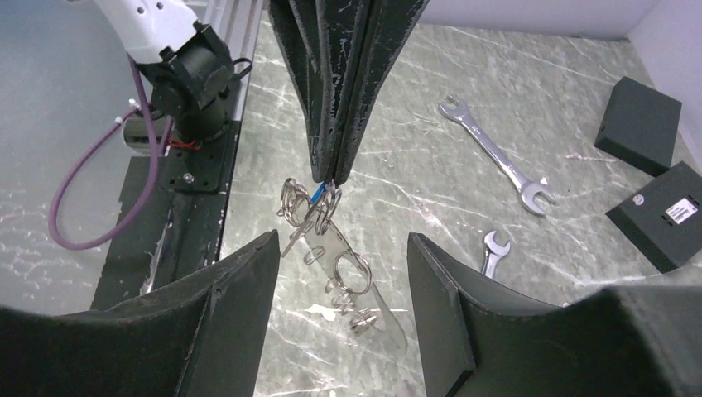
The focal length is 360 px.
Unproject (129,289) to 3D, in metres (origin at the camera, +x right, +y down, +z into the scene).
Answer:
(-0.246, 0.099, 0.384)

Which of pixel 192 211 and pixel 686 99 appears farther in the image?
pixel 686 99

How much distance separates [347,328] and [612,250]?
1.207 feet

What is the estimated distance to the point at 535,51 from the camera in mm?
647

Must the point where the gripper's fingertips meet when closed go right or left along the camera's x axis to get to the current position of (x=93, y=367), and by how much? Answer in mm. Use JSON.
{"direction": "left", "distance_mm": 31}

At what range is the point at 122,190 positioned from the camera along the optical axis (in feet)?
1.425

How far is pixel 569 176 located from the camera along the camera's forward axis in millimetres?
523

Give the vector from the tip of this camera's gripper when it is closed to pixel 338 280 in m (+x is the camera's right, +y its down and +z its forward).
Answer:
(-0.016, 0.077, 0.259)

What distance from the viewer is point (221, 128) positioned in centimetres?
47.4

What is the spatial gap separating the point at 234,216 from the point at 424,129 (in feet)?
0.968

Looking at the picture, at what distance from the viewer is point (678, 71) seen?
1.997 feet

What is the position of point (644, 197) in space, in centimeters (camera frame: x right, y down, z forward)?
(39.6, 0.0, 49.1)

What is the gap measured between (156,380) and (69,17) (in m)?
0.725

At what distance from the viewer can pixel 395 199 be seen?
0.475 meters

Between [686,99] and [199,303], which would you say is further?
[686,99]

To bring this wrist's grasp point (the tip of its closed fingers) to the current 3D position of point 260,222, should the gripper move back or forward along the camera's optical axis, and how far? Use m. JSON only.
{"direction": "forward", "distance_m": 0.291}

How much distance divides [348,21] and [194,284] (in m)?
0.084

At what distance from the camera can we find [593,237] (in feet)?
1.575

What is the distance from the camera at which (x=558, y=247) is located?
46.8cm

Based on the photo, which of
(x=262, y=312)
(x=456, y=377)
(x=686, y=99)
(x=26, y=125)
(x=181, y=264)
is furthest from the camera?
(x=686, y=99)

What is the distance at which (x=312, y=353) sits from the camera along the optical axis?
378 mm

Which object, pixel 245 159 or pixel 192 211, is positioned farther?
pixel 245 159

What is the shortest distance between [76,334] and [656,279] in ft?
1.974

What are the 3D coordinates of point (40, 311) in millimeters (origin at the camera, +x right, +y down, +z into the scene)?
(-327, 118, 367)

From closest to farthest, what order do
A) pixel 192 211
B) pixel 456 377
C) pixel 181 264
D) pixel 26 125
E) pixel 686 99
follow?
pixel 456 377 → pixel 181 264 → pixel 192 211 → pixel 26 125 → pixel 686 99

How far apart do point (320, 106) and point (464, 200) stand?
1.283ft

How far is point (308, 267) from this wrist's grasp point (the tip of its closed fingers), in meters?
0.285
